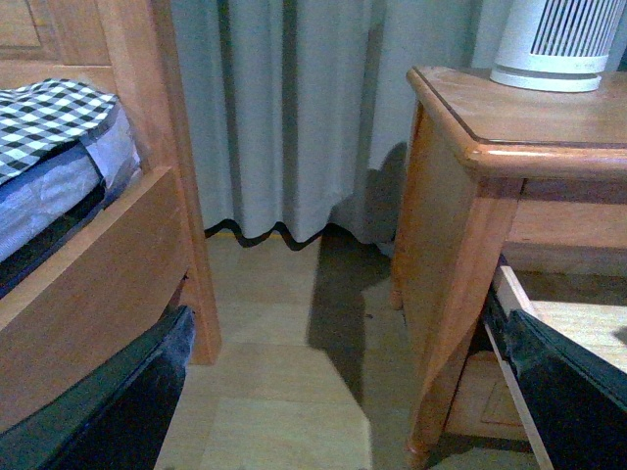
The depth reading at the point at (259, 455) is 58cm.
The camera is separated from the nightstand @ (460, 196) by 37cm.
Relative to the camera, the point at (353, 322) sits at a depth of 82cm.
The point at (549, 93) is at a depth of 49cm.
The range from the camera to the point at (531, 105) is 43cm.
